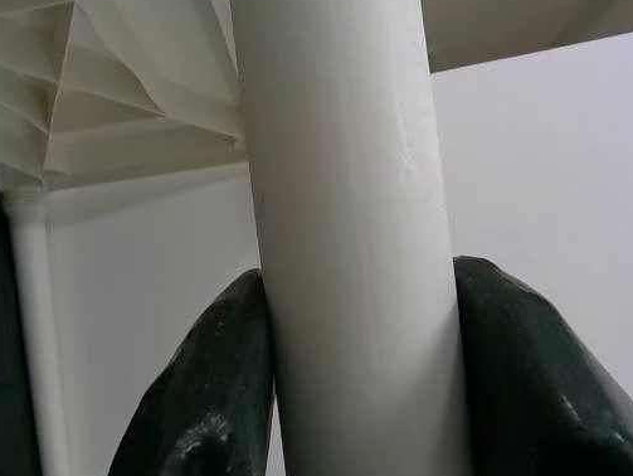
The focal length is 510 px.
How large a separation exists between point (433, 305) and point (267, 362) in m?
0.026

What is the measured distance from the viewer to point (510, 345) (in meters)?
0.065

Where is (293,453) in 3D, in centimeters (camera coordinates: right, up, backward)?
(-0.4, -3.4, -8.0)

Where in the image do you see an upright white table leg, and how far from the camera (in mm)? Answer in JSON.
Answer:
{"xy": [340, 229], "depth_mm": 75}

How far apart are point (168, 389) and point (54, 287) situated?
61.7 centimetres

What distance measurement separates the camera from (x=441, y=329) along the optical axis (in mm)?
75

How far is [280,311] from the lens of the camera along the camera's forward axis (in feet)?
0.261

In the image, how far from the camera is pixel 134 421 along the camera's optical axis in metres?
0.063

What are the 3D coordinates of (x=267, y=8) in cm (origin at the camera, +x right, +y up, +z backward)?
(-0.8, 3.5, -7.7)

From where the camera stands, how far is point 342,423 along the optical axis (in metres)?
0.074

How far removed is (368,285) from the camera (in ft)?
0.242

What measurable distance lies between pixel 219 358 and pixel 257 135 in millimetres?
35

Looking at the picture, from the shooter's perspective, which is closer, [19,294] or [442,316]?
[442,316]

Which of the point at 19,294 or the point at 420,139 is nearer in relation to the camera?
the point at 420,139

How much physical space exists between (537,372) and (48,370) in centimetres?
61.1

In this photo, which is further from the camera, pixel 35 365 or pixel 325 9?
pixel 35 365

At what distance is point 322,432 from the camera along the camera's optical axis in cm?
7.6

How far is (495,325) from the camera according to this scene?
0.227ft
